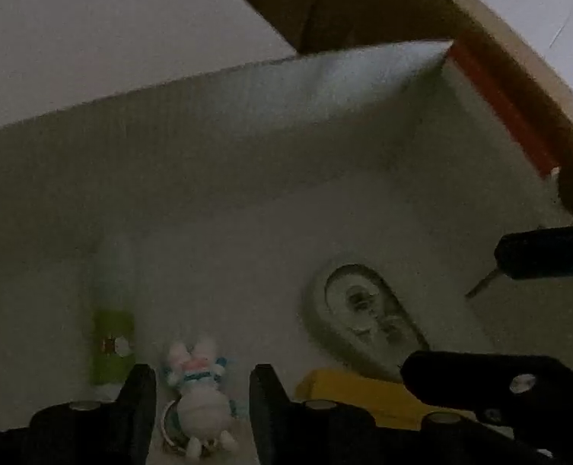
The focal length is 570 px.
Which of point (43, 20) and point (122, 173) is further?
point (43, 20)

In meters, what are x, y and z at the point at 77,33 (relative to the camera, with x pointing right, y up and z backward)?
(-0.144, 0.143, -0.366)

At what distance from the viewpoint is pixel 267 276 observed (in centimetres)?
29.7

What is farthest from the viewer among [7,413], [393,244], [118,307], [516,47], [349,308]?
[516,47]

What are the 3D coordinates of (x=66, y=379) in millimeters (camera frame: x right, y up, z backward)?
(-99, -68, -240)

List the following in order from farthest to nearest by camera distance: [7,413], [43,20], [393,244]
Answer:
[43,20] > [393,244] > [7,413]

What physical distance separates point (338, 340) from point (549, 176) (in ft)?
0.423

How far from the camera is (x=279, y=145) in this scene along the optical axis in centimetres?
28.3

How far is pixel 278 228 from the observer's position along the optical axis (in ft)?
1.030

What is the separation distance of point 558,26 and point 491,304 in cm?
167.7

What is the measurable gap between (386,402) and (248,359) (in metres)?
0.071

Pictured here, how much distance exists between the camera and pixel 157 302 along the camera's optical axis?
0.894 feet

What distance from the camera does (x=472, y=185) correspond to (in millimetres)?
291

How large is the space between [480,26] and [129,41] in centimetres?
178.3

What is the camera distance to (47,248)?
253 mm

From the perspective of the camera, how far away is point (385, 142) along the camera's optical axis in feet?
1.077

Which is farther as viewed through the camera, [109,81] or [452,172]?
[109,81]

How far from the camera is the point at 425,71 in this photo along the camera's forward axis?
0.283m

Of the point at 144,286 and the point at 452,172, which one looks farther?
the point at 452,172

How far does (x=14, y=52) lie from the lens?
343 mm

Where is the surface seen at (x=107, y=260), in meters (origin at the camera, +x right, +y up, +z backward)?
(-0.087, -0.014, -0.268)

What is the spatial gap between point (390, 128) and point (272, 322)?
0.128 metres

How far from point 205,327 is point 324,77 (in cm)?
13.1
